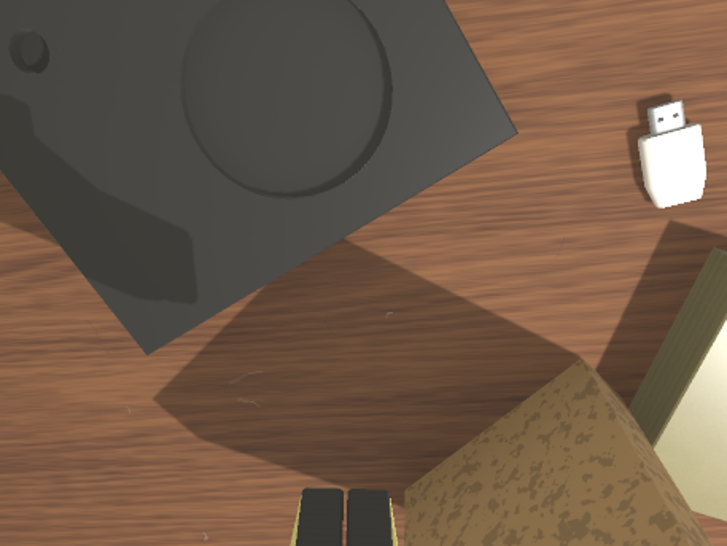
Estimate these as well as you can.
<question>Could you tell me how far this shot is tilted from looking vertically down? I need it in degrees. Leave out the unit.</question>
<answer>20</answer>
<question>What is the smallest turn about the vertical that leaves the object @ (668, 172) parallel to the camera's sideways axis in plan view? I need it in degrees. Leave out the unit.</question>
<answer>73</answer>
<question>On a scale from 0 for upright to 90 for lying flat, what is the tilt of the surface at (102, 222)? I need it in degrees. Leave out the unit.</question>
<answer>90</answer>
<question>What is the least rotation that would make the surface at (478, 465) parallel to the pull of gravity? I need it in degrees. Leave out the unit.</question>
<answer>0</answer>
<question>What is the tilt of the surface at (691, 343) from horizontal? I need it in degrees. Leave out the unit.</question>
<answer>90</answer>
